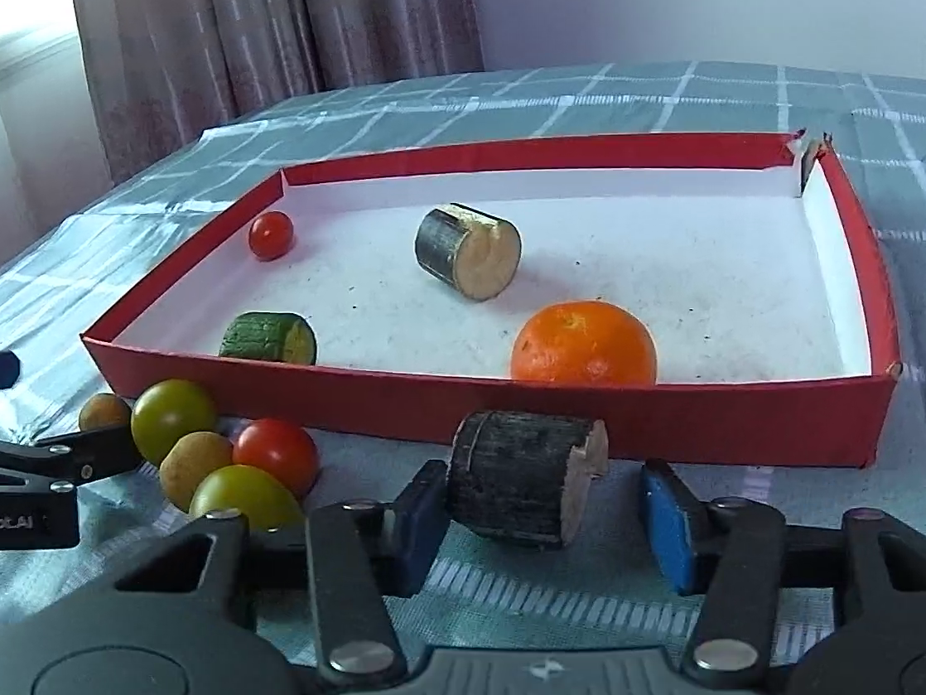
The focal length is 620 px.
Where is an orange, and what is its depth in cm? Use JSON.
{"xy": [585, 345], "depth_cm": 18.1}
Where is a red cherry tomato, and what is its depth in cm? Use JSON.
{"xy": [271, 235], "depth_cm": 33.1}
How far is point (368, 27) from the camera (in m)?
1.152
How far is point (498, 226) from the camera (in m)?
0.257
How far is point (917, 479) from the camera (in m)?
0.159
